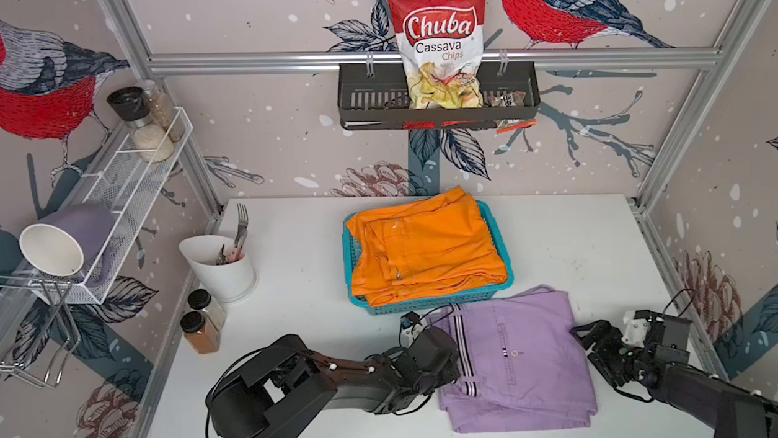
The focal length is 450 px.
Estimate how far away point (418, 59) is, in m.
0.844
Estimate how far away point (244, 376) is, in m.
0.503
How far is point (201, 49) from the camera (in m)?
0.936
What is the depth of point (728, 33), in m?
0.904
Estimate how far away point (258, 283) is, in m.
1.069
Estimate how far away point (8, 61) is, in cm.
65.9
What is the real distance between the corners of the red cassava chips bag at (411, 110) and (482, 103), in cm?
14.2
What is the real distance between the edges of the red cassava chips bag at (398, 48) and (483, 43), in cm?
16.1
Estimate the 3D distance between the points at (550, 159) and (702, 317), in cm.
52.2
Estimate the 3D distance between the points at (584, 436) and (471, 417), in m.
0.220
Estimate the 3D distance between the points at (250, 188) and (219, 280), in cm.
34.7
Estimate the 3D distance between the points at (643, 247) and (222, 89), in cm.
109.0
